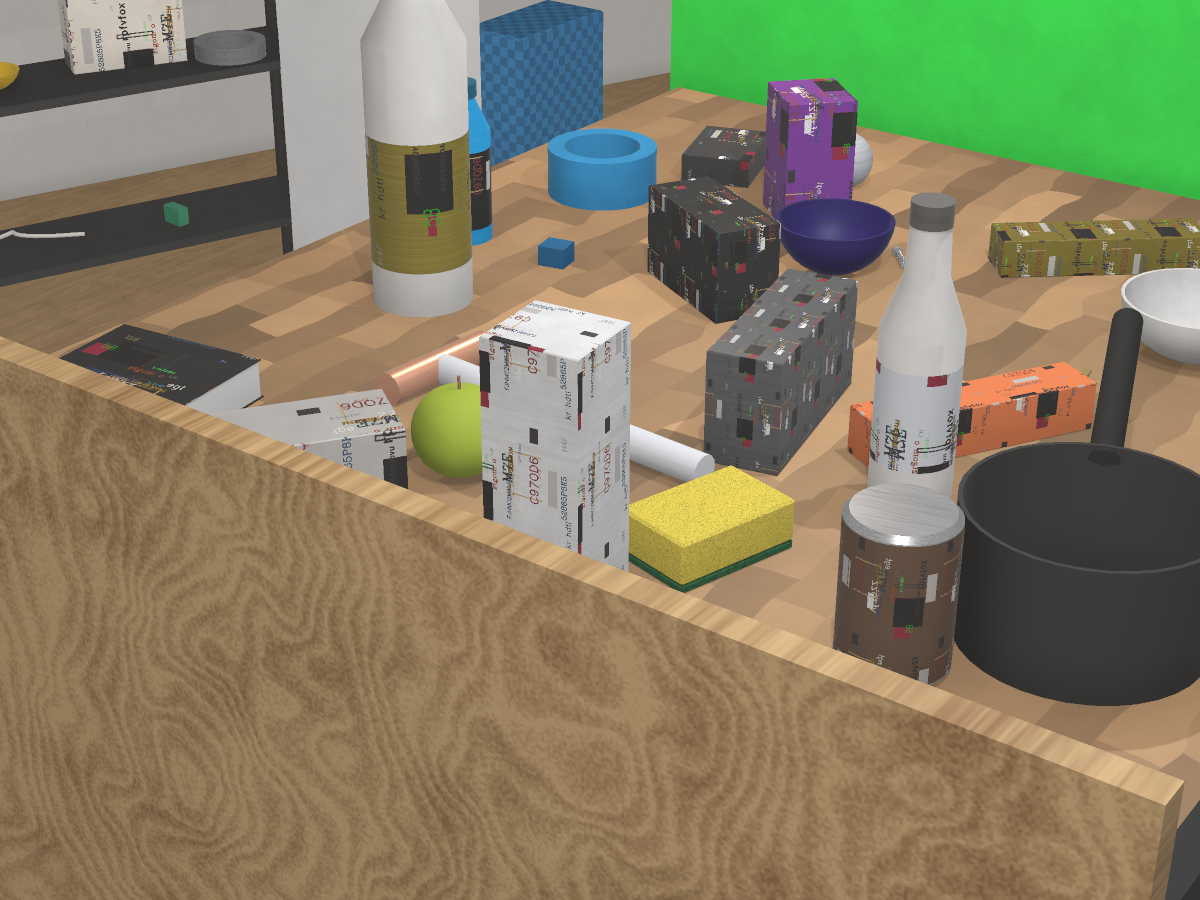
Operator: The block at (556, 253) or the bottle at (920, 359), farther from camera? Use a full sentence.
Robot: Between the block at (556, 253) and the bottle at (920, 359), the object deeper in the scene is the block.
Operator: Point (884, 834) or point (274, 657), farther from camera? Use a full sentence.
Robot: Between point (884, 834) and point (274, 657), the object deeper in the scene is point (274, 657).
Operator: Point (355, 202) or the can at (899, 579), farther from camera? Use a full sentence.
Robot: Between point (355, 202) and the can at (899, 579), the object deeper in the scene is point (355, 202).
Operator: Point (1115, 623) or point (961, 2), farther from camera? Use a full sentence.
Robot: Between point (1115, 623) and point (961, 2), the object deeper in the scene is point (961, 2).
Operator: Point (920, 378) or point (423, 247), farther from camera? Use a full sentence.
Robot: Between point (920, 378) and point (423, 247), the object deeper in the scene is point (423, 247).
